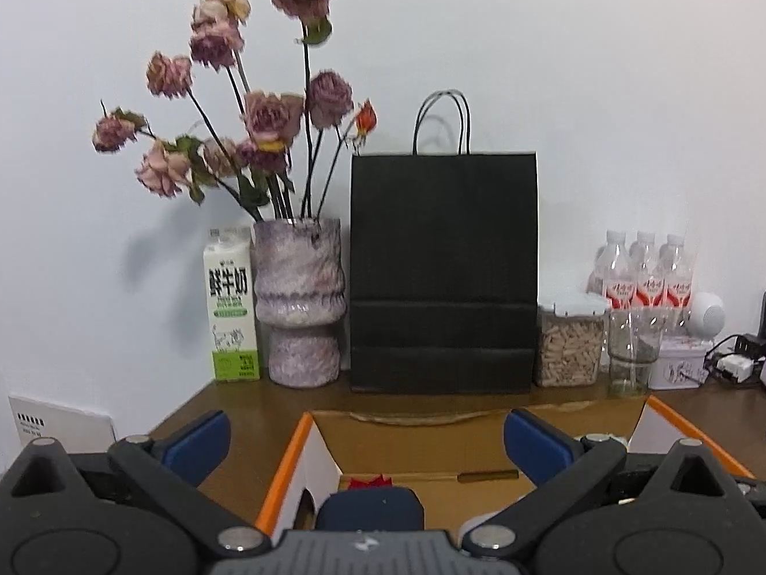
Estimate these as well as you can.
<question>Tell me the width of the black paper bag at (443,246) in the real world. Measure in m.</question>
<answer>About 0.251m, judging by the image.</answer>
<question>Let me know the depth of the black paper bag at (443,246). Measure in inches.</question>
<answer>Somewhere near 22.1in.</answer>
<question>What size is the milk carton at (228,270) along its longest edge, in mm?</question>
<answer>close to 234mm</answer>
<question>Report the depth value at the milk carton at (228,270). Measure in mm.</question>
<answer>Maybe 619mm.</answer>
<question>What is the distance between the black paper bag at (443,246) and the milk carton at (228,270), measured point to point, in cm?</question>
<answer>Roughly 31.4cm in a straight line.</answer>
